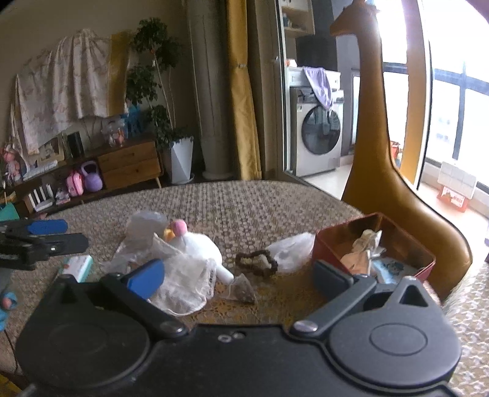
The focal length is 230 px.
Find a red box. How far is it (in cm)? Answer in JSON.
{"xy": [403, 244], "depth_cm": 36.2}
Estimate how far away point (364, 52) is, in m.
0.584
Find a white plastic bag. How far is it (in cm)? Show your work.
Pixel: (291, 253)
Edges: (288, 237), (301, 265)
Size in pixels = √((301 - 288)² + (265 - 237)²) = 31 px
Actual size ≈ 5.9 cm
Distance from the camera = focal length × actual size / size in pixels = 230 × 5.9 / 31 = 43.8 cm
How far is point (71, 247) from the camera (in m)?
0.165
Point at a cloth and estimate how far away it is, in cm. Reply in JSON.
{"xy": [316, 76], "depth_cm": 162.0}
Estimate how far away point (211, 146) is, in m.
1.856
